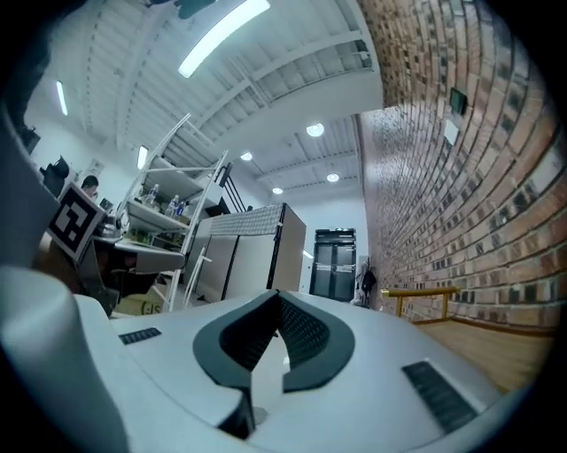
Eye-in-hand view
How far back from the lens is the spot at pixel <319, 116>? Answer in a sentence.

The spot at pixel <319, 116> appears at a camera distance of 1301 millimeters.

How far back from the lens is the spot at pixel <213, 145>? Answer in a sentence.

The spot at pixel <213, 145> appears at a camera distance of 1243 millimeters.

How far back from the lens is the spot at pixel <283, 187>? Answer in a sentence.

The spot at pixel <283, 187> appears at a camera distance of 8245 millimeters.

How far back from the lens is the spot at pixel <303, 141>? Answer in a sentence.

The spot at pixel <303, 141> appears at a camera distance of 5052 millimeters.

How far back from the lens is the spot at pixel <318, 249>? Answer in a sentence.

The spot at pixel <318, 249> appears at a camera distance of 6358 millimeters.

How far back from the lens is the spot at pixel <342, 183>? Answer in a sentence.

The spot at pixel <342, 183> appears at a camera distance of 6818 millimeters.

